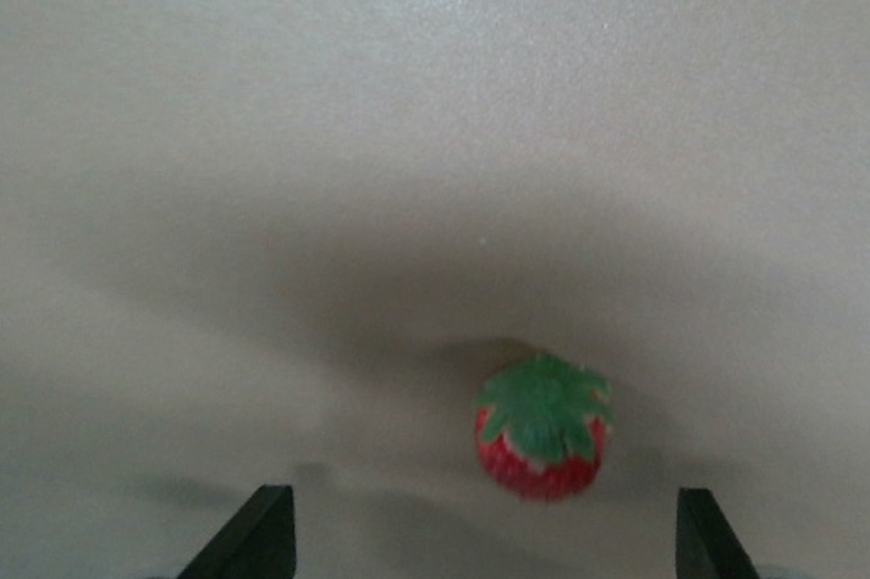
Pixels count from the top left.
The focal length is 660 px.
Is the strawberry seen at (544, 424)'s width under 46 mm? Reply YES or NO.
YES
i need the depth for the strawberry seen at (544, 424)
In mm, please. Reply in plain English.
About 140 mm.
